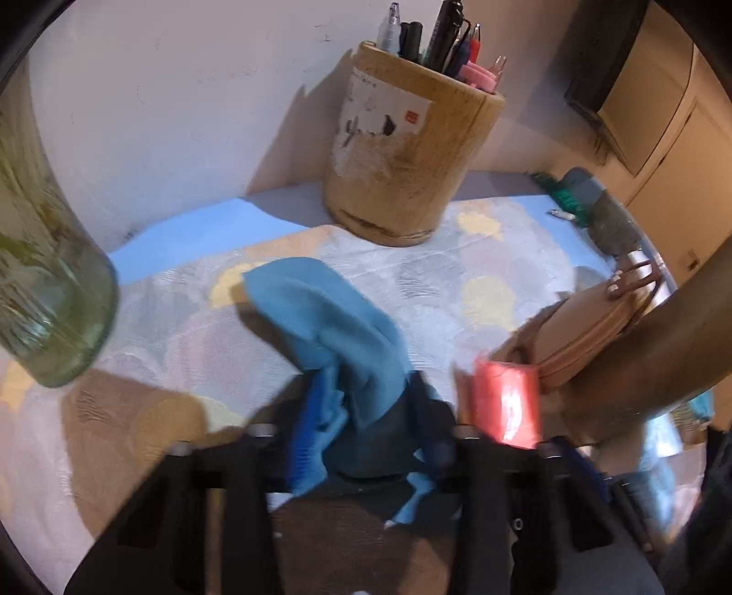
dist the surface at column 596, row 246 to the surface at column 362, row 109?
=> approx. 44.0 cm
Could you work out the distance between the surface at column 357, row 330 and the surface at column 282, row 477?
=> approx. 7.2 cm
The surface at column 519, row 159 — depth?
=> approx. 34.2 cm
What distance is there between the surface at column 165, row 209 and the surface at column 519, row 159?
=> approx. 45.2 cm
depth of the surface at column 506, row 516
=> approx. 4.4 cm
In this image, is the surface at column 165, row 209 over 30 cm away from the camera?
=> no
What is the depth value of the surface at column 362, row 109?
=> approx. 12.4 cm
